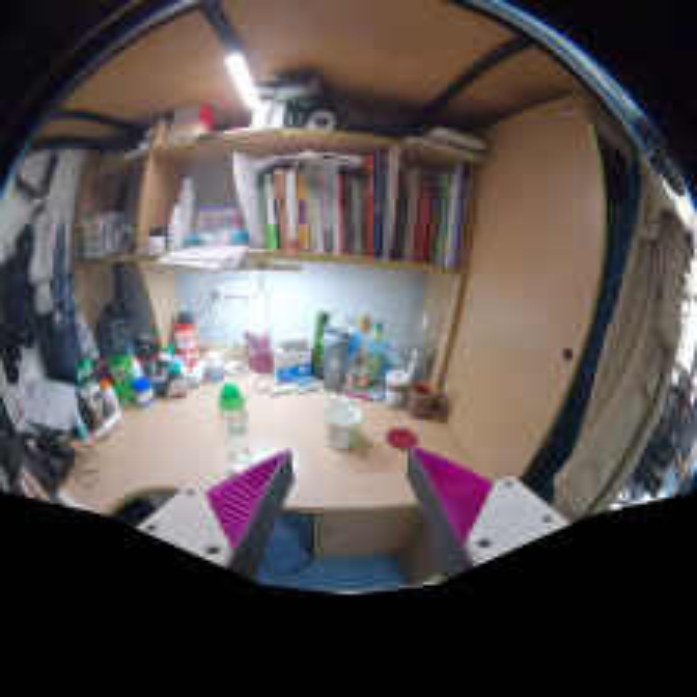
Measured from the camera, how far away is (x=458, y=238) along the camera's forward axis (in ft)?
2.247

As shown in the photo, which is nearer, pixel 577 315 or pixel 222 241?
pixel 577 315

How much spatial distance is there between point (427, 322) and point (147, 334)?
1.038 metres

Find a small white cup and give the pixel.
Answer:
(343, 424)

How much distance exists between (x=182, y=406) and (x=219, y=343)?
362mm

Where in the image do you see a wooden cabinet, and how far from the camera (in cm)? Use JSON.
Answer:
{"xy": [530, 266], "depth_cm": 46.2}

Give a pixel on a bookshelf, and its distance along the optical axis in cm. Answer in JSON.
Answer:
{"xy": [328, 206], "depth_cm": 67.2}

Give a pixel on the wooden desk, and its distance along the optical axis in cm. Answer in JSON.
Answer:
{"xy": [188, 452], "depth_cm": 56.9}

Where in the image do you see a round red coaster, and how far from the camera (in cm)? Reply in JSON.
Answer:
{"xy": [399, 440], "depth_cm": 73.8}

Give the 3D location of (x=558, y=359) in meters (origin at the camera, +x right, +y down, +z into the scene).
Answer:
(0.387, 0.023, 0.390)

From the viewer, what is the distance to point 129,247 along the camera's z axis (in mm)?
626

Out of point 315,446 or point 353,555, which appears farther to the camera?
point 353,555

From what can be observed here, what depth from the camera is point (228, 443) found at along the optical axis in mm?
512

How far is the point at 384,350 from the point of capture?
0.962 metres

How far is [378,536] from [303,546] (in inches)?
15.88

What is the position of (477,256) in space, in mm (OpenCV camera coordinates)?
(361, -253, 673)

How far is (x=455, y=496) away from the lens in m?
0.095

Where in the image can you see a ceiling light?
(244, 82)

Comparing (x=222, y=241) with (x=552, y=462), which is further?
(x=222, y=241)

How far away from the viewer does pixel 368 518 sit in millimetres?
813

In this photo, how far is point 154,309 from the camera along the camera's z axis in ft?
2.429

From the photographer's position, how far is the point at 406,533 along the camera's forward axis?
0.902m

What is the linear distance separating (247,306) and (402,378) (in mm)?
676
